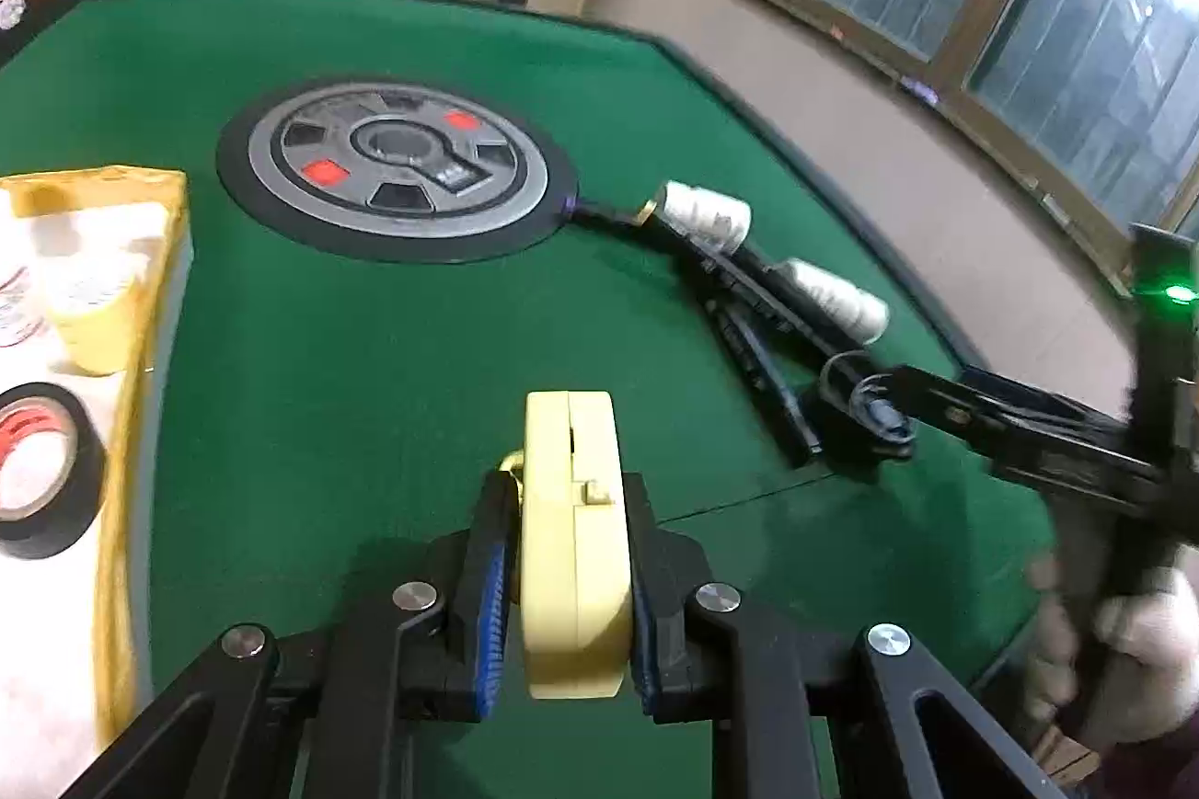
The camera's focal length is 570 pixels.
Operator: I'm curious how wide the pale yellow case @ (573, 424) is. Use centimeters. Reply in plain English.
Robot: Edge to edge, the pale yellow case @ (573, 424) spans 1.8 cm.
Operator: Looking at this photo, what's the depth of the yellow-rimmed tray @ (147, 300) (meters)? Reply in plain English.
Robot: The yellow-rimmed tray @ (147, 300) appears at a camera distance of 0.146 m.
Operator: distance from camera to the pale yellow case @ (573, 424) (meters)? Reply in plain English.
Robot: From the lens, the pale yellow case @ (573, 424) is about 0.114 m away.
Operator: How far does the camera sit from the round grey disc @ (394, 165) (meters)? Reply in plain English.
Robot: In camera coordinates, the round grey disc @ (394, 165) has a depth of 0.315 m.
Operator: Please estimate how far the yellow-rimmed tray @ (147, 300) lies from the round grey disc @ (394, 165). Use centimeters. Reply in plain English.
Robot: The distance of the yellow-rimmed tray @ (147, 300) from the round grey disc @ (394, 165) is about 19.5 cm.
